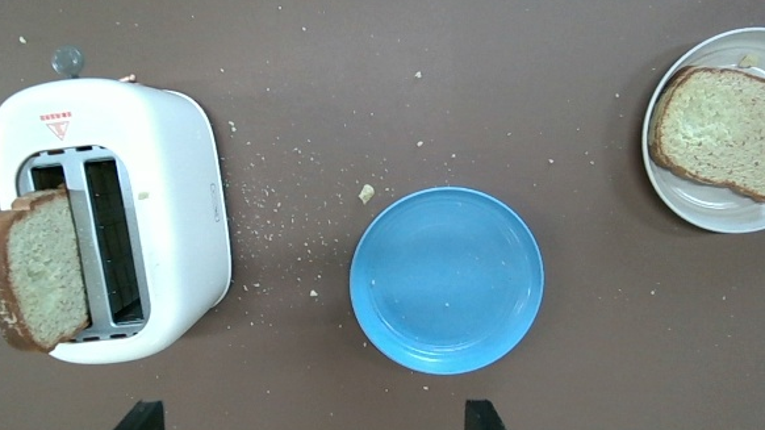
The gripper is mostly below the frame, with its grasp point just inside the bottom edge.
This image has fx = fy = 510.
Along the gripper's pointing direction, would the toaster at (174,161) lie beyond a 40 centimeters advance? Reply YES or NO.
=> NO
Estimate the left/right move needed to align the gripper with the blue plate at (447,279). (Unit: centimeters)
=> right 11.5 centimeters
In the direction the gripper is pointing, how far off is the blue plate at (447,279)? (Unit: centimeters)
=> 37.7 centimeters
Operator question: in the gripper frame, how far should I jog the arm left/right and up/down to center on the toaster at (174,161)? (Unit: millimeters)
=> left 129 millimeters; up 87 millimeters
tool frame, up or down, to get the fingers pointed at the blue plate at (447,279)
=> down
